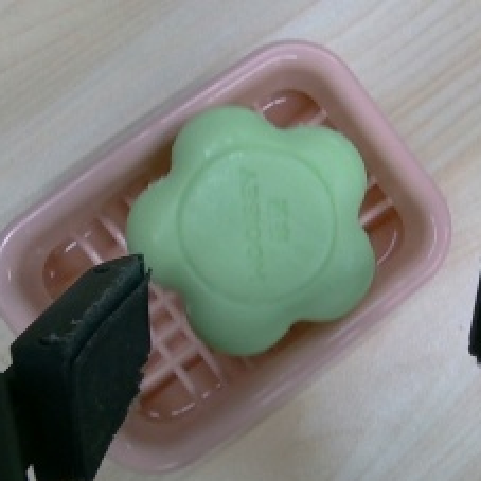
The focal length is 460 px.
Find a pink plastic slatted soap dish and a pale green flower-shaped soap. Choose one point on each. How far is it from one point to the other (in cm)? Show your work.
Pink plastic slatted soap dish: at (210, 393), depth ≈ 14.2 cm
Pale green flower-shaped soap: at (246, 236), depth ≈ 11.2 cm
Difference in the image plane ≈ 4.9 cm
Depth difference = 14.2 - 11.2 = 3.0 cm
Distance = √(difference in the image plane² + depth difference²) = √(4.9² + 3.0²) = 5.7 cm
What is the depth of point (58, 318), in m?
0.07
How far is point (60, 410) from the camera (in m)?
0.07
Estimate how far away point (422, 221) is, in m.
0.14
